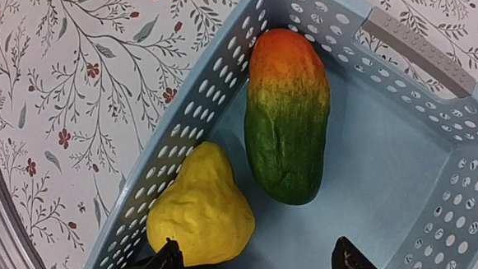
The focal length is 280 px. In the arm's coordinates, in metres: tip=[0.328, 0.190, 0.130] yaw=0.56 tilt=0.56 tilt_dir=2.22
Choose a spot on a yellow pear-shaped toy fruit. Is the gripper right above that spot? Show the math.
Yellow pear-shaped toy fruit: pixel (203, 211)
Where the gripper would land: (264, 193)
Offset right in the picture ≈ -0.035 m
Offset up in the picture ≈ -0.002 m
Picture right, in the arm's axes = (cos(yaw), sin(yaw)) = (cos(0.56), sin(0.56)) = (0.847, 0.531)
Picture up, in the arm's axes = (-sin(yaw), cos(yaw)) = (-0.531, 0.847)
Move = offset right × picture right + offset up × picture up = -0.035 × (0.847, 0.531) + (-0.002) × (-0.531, 0.847) = (-0.029, -0.020) m
New position = tip + move = (0.328, 0.190) + (-0.029, -0.020) = (0.299, 0.170) m
Length of the move = √((-0.029)² + (-0.020)²) = 0.035 m
Lined up (within 0.02 m)? 0.035 ≥ 0.02, so no
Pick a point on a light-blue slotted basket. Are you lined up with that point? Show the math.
Light-blue slotted basket: pixel (417, 187)
Where the gripper would land: (264, 193)
Offset right in the picture ≈ 0.130 m
Offset up in the picture ≈ -0.005 m (measured parallel to the ground, though from here the point appears above the landing spot)
Picture right, in the arm's axes = (cos(yaw), sin(yaw)) = (cos(0.56), sin(0.56)) = (0.847, 0.531)
Picture up, in the arm's axes = (-sin(yaw), cos(yaw)) = (-0.531, 0.847)
Move = offset right × picture right + offset up × picture up = 0.130 × (0.847, 0.531) + (-0.005) × (-0.531, 0.847) = (0.113, 0.065) m
New position = tip + move = (0.328, 0.190) + (0.113, 0.065) = (0.441, 0.255) m
Length of the move = √(0.113² + 0.065²) = 0.130 m
Lined up (within 0.02 m)? 0.130 ≥ 0.02, so no
